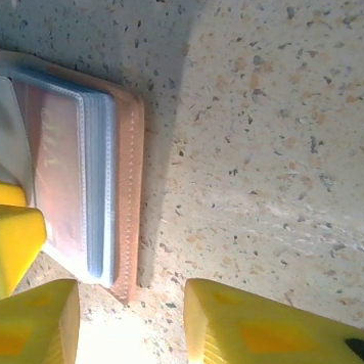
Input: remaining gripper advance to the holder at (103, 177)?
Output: The holder at (103, 177): 7.4 centimetres.
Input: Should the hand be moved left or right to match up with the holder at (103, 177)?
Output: That's left.
